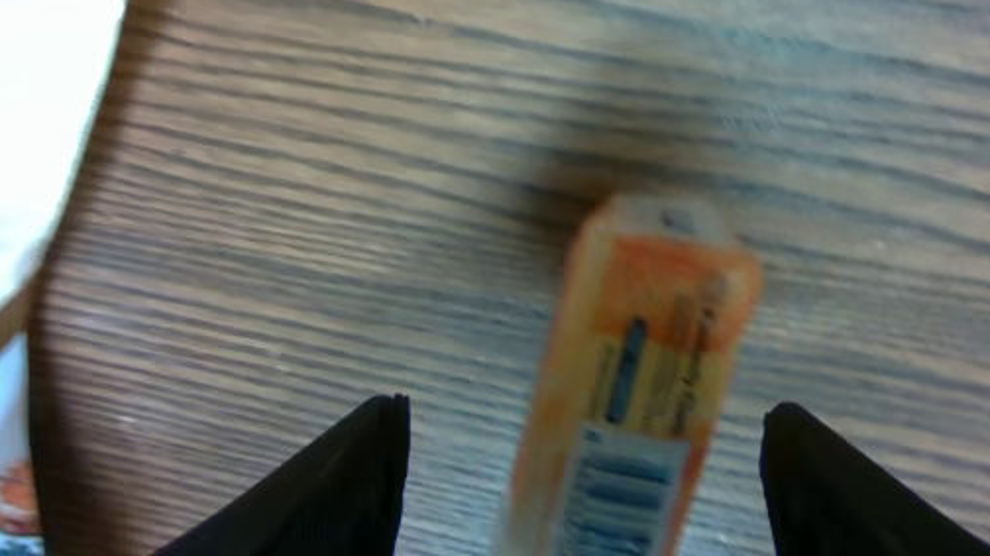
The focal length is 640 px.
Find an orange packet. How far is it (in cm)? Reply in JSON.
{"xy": [662, 274], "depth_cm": 8.4}
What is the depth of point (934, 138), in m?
0.129
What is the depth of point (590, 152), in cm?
13.6
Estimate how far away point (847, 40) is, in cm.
12.9
